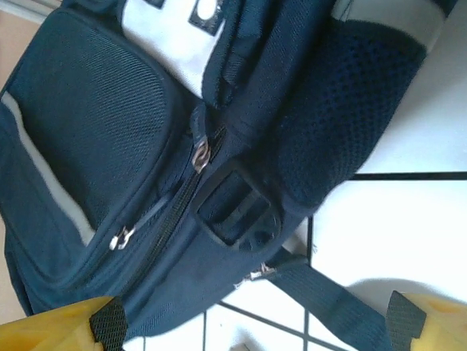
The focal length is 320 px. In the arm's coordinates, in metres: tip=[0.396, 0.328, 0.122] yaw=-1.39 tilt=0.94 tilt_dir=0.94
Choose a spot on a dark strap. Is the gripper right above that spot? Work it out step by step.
Dark strap: at (344, 307)
Where the gripper would land: (384, 280)
Gap right in the picture ≈ -0.020 m
Gap up in the picture ≈ -0.015 m
Picture right, in the arm's axes = (cos(yaw), sin(yaw)) = (cos(-1.39), sin(-1.39)) = (0.180, -0.984)
Picture up, in the arm's axes = (-sin(yaw), cos(yaw)) = (0.984, 0.180)
Move = gap right × picture right + gap up × picture up = -0.020 × (0.180, -0.984) + (-0.015) × (0.984, 0.180) = (-0.018, 0.017) m
Target = tip + move = (0.396, 0.328) + (-0.018, 0.017) = (0.378, 0.345) m
Length of the move = √((-0.018)² + 0.017²) = 0.025 m
Lined up (within 0.02 m)? 0.025 ≥ 0.02, so no
